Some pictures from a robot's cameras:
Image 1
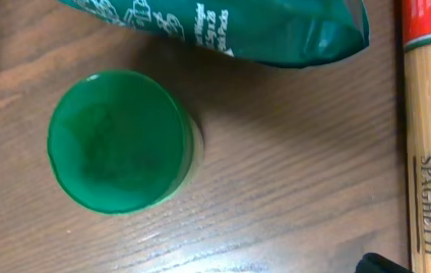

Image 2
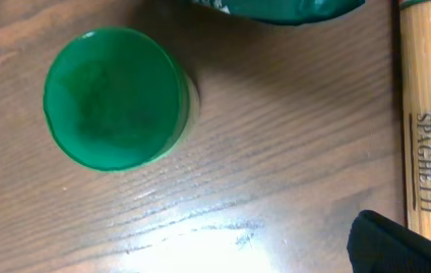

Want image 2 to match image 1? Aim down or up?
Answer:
up
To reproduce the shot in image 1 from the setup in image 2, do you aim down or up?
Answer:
up
